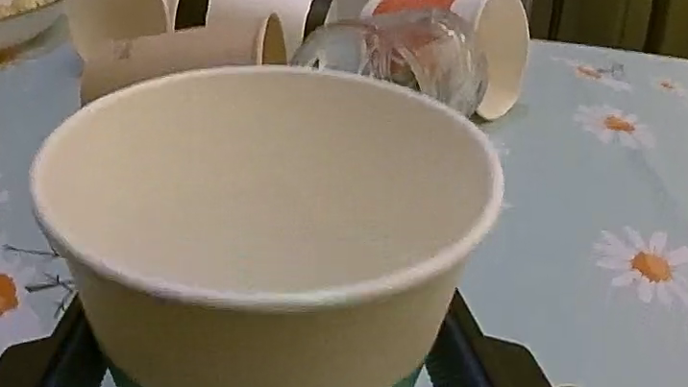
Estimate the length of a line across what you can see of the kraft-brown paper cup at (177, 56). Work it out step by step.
Actual span ≈ 9.3 cm
Edges: (82, 76), (283, 35)
Span in pixels = √((283 − 82)² + (76 − 35)²) = 205 px
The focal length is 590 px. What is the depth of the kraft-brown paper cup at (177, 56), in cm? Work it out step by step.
Distance from the camera = focal length × actual span ÷ span in pixels = 590 × 9.3 ÷ 205 = 26.8 cm
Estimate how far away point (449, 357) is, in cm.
9.4
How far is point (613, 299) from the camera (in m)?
0.185
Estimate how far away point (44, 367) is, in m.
0.085
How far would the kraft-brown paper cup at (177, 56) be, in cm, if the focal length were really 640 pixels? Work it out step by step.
Distance from the camera = focal length × actual span ÷ span in pixels = 640 × 9.3 ÷ 205 = 29.0 cm
